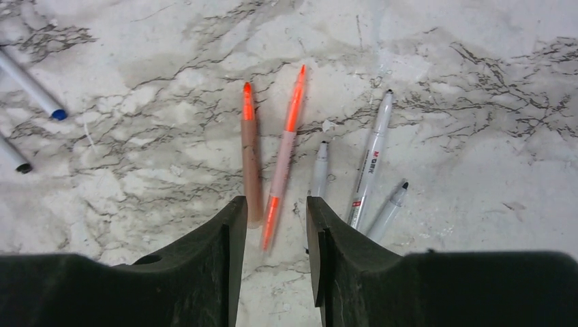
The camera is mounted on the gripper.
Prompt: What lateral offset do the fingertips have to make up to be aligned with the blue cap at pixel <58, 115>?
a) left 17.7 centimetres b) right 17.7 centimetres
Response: a)

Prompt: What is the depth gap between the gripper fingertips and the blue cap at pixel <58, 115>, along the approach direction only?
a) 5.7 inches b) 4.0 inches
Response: b)

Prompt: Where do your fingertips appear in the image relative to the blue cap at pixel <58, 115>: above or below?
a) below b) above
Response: a)

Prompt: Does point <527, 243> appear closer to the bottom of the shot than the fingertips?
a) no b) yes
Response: b)

